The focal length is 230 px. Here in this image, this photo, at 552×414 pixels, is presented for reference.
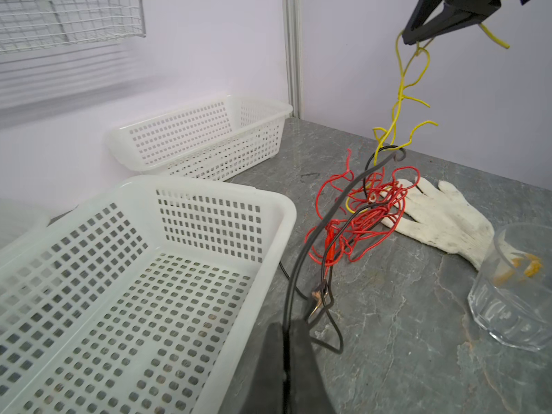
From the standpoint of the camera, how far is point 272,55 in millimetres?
705

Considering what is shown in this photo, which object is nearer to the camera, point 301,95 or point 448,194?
point 448,194

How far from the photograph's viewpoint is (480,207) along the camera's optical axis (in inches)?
14.54

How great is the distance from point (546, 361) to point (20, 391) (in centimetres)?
50.1

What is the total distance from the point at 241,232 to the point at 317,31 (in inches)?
24.56

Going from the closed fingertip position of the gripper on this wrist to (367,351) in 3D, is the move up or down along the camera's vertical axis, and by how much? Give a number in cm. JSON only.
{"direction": "down", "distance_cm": 8.6}

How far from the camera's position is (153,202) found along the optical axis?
33.8 centimetres

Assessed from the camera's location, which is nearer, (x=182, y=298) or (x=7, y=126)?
(x=182, y=298)

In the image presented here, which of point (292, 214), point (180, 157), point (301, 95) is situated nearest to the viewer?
point (292, 214)

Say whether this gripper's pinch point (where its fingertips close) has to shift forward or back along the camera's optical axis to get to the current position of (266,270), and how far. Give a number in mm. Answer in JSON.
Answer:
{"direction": "forward", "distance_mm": 97}

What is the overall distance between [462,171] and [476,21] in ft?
0.98

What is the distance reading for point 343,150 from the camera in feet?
1.85

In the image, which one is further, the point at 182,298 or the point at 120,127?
the point at 120,127

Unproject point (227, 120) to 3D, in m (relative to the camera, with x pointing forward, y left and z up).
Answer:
(0.671, 0.139, 0.234)

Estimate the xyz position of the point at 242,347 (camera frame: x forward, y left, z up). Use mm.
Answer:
(152, 21, -85)

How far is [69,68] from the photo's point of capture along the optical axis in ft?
1.46

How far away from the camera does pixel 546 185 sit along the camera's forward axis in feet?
1.43

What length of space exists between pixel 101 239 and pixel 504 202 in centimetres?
60.5

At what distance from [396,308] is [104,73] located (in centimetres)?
64.5

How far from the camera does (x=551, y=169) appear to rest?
42.2 centimetres

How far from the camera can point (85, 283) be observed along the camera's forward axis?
0.941 ft

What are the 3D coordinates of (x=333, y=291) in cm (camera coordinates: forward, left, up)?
(28.7, -7.1, -9.7)

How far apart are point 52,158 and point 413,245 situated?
2.209ft

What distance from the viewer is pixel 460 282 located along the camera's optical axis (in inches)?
10.96

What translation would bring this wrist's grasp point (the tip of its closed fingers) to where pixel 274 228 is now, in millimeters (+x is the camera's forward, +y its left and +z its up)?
(174, 2, 27)

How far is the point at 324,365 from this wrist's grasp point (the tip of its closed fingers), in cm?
17.2

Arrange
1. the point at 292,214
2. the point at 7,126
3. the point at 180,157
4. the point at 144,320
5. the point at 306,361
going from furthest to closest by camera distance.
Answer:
the point at 7,126
the point at 180,157
the point at 144,320
the point at 292,214
the point at 306,361
